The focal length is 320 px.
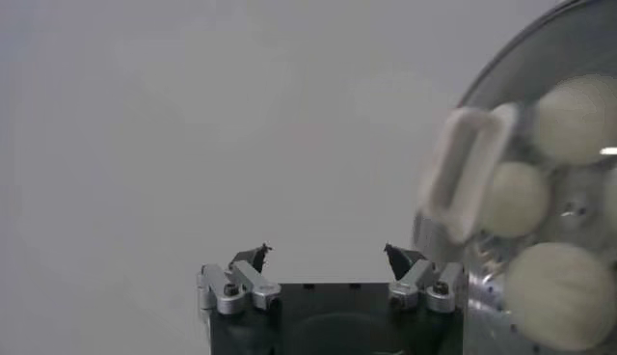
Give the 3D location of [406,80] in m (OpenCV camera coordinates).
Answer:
(0.166, -0.169, 0.544)

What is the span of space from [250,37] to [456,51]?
0.355 metres

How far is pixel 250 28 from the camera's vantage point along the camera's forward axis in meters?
0.510

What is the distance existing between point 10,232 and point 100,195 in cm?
12.9

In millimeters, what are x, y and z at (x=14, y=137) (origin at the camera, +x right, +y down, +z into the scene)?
(-430, -60, 458)

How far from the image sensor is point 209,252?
50.4 centimetres

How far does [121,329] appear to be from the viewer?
1.580ft

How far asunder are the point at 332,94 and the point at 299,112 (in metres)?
0.064

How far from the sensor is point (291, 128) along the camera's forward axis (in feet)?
1.712

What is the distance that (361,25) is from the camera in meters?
0.532

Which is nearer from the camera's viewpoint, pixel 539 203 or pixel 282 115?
pixel 539 203

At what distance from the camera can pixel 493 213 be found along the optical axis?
1.041 ft

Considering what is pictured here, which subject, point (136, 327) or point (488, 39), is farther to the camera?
point (488, 39)

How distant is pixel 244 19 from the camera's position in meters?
0.508

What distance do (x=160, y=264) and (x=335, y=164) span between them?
1.052ft

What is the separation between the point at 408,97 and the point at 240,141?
0.964ft

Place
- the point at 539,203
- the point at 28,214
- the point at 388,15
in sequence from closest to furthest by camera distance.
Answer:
the point at 539,203, the point at 28,214, the point at 388,15

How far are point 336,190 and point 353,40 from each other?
25.2cm

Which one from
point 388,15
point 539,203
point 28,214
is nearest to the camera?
point 539,203

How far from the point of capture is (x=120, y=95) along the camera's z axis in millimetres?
479

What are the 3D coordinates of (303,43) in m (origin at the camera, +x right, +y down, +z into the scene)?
(-0.011, -0.222, 0.521)

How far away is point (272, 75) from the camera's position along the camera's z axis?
51.6 centimetres
